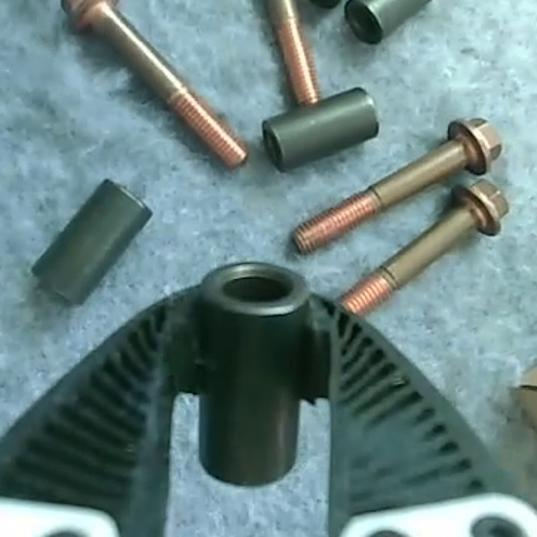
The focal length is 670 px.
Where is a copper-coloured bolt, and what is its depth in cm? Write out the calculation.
Position in the image: (479, 206)
Edge pixels: (355, 285), (503, 194)
Size in the image = sqrt((503 - 355)**2 + (285 - 194)**2) = 174 px
Physical size ~ 5.6 cm
Distance from the camera = focal length * physical size / size in the image = 670 * 5.6 / 174 = 21.6 cm
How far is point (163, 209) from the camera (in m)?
0.209
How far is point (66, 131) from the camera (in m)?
0.209
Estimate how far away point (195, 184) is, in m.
0.212
